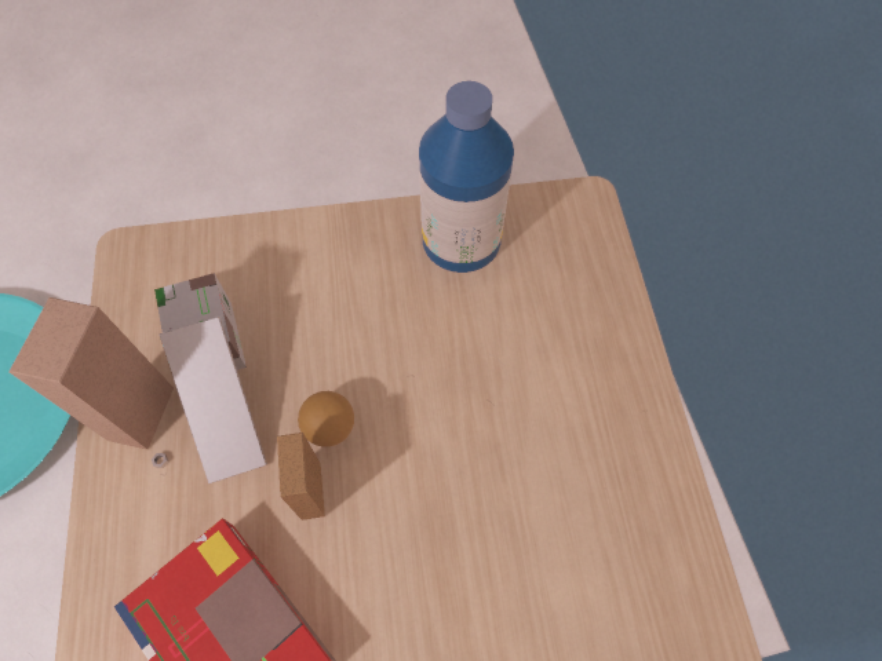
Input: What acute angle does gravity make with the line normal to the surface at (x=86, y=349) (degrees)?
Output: 89
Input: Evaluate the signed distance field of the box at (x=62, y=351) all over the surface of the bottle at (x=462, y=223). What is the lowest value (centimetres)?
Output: 22
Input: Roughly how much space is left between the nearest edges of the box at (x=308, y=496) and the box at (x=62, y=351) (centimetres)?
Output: 11
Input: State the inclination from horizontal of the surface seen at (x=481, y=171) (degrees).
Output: 57
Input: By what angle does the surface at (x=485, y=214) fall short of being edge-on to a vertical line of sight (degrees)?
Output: 0
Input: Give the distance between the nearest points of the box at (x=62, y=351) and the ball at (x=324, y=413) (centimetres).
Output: 10
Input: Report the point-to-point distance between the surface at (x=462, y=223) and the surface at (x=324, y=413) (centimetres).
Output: 17
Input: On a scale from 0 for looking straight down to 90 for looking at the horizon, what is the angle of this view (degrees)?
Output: 26
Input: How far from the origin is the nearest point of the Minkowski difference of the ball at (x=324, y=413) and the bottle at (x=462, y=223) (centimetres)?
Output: 14
